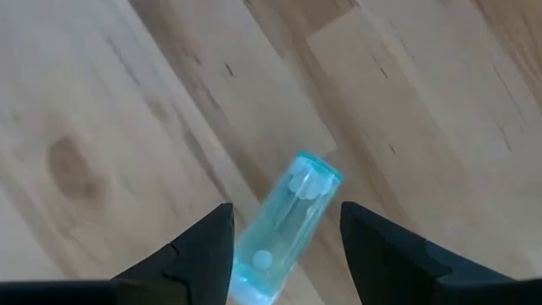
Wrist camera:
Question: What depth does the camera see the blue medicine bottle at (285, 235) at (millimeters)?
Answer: ~125 mm

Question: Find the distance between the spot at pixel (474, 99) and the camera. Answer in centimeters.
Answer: ~14.5 cm

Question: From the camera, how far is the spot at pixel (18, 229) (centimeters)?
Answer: ~13.9 cm

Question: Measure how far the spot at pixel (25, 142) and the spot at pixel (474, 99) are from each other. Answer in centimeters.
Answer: ~20.8 cm

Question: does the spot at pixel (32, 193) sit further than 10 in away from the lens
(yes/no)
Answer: no

